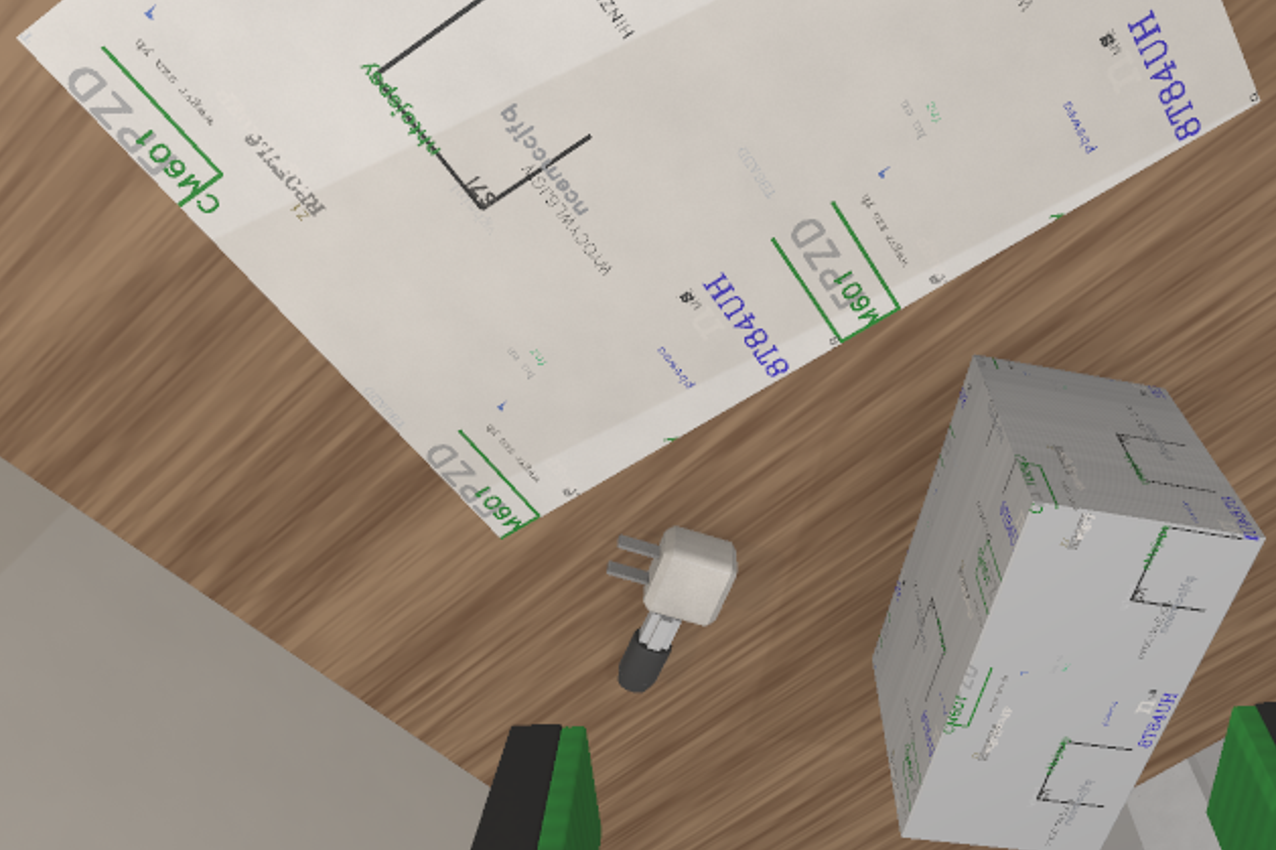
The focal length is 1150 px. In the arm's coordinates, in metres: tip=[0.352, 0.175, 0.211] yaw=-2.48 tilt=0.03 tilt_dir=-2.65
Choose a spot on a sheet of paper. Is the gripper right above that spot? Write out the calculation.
Sheet of paper: pixel (623, 177)
Where the gripper would land: (786, 90)
Offset right in the picture ≈ -0.050 m
Offset up in the picture ≈ -0.025 m
Picture right, in the arm's axes = (cos(yaw), sin(yaw)) = (cos(-2.48), sin(-2.48)) = (-0.789, -0.614)
Picture up, in the arm's axes = (-sin(yaw), cos(yaw)) = (0.614, -0.789)
Move = offset right × picture right + offset up × picture up = -0.050 × (-0.789, -0.614) + (-0.025) × (0.614, -0.789) = (0.024, 0.050) m
New position = tip + move = (0.352, 0.175) + (0.024, 0.050) = (0.376, 0.225) m
Length of the move = √(0.024² + 0.050²) = 0.055 m
Lined up (within 0.02 m)? 0.055 ≥ 0.02, so no
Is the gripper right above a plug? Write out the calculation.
Plug: pixel (648, 652)
Where the gripper would land: (786, 90)
Offset right in the picture ≈ -0.058 m
Offset up in the picture ≈ -0.206 m
Picture right, in the arm's axes = (cos(yaw), sin(yaw)) = (cos(-2.48), sin(-2.48)) = (-0.789, -0.614)
Picture up, in the arm's axes = (-sin(yaw), cos(yaw)) = (0.614, -0.789)
Move = offset right × picture right + offset up × picture up = -0.058 × (-0.789, -0.614) + (-0.206) × (0.614, -0.789) = (-0.081, 0.198) m
New position = tip + move = (0.352, 0.175) + (-0.081, 0.198) = (0.271, 0.373) m
Length of the move = √((-0.081)² + 0.198²) = 0.214 m
Lined up (within 0.02 m)? 0.214 ≥ 0.02, so no
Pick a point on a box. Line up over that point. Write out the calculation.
Box: pixel (1051, 607)
Where the gripper would land: (786, 90)
Offset right in the picture ≈ 0.072 m
Offset up in the picture ≈ -0.129 m
Picture right, in the arm's axes = (cos(yaw), sin(yaw)) = (cos(-2.48), sin(-2.48)) = (-0.789, -0.614)
Picture up, in the arm's axes = (-sin(yaw), cos(yaw)) = (0.614, -0.789)
Move = offset right × picture right + offset up × picture up = 0.072 × (-0.789, -0.614) + (-0.129) × (0.614, -0.789) = (-0.136, 0.058) m
New position = tip + move = (0.352, 0.175) + (-0.136, 0.058) = (0.216, 0.233) m
Length of the move = √((-0.136)² + 0.058²) = 0.148 m
Lined up before moving (within 0.02 m)? 0.148 ≥ 0.02, so no
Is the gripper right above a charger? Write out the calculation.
Charger: pixel (682, 573)
Where the gripper would land: (786, 90)
Offset right in the picture ≈ -0.042 m
Offset up in the picture ≈ -0.164 m
Picture right, in the arm's axes = (cos(yaw), sin(yaw)) = (cos(-2.48), sin(-2.48)) = (-0.789, -0.614)
Picture up, in the arm's axes = (-sin(yaw), cos(yaw)) = (0.614, -0.789)
Move = offset right × picture right + offset up × picture up = -0.042 × (-0.789, -0.614) + (-0.164) × (0.614, -0.789) = (-0.068, 0.155) m
New position = tip + move = (0.352, 0.175) + (-0.068, 0.155) = (0.284, 0.330) m
Length of the move = √((-0.068)² + 0.155²) = 0.169 m
Lined up (within 0.02 m)? 0.169 ≥ 0.02, so no
